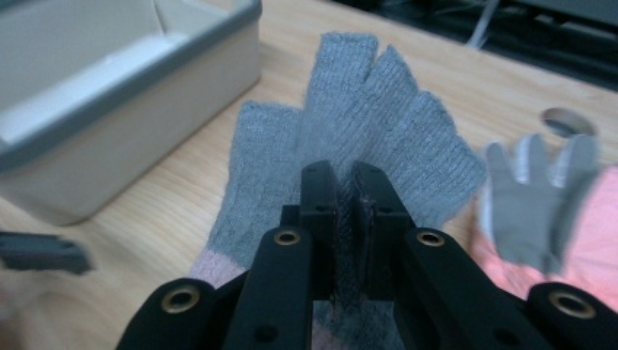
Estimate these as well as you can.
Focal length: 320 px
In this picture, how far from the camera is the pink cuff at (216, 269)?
101 millimetres

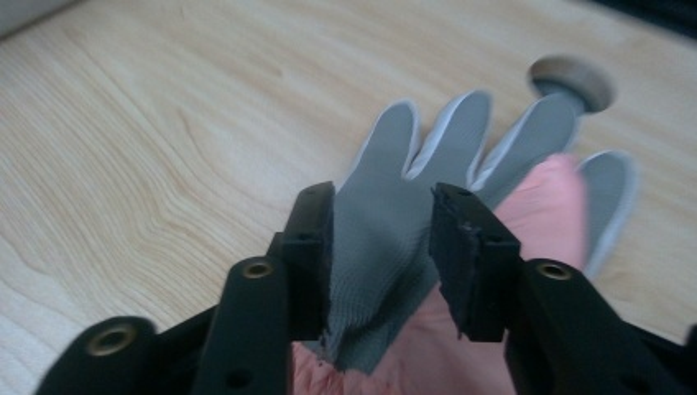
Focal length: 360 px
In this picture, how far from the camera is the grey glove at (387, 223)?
115 millimetres

